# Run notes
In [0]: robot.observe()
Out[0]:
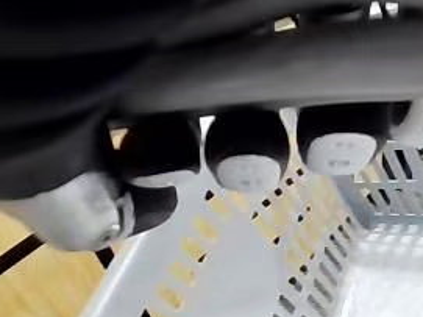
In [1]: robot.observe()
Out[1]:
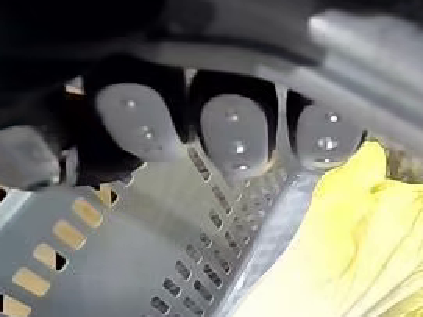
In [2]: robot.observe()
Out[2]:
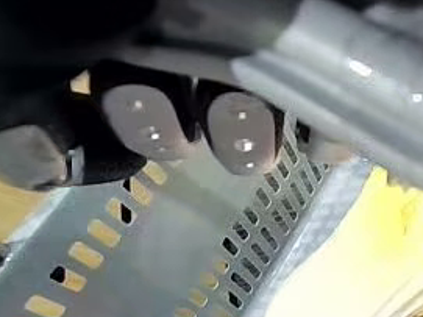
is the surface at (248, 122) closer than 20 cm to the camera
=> Yes
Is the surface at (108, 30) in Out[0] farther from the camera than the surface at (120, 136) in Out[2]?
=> No
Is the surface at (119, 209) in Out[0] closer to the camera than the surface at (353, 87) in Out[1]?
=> No
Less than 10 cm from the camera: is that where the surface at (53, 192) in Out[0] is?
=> Yes
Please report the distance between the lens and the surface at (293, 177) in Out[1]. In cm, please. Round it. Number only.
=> 40
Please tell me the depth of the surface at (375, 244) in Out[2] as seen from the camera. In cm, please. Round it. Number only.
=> 28
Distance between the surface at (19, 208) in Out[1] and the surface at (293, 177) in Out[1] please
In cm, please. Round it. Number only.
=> 25
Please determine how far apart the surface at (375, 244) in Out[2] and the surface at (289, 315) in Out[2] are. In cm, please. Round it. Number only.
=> 7
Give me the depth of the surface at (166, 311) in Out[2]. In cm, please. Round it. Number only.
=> 27
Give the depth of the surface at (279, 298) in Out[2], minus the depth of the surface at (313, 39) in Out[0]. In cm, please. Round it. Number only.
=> 21
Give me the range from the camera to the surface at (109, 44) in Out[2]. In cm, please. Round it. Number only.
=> 7
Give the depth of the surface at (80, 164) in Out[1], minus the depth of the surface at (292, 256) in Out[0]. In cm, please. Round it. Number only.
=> -21
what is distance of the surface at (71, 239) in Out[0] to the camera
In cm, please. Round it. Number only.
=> 10
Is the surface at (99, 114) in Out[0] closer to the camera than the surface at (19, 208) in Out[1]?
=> Yes
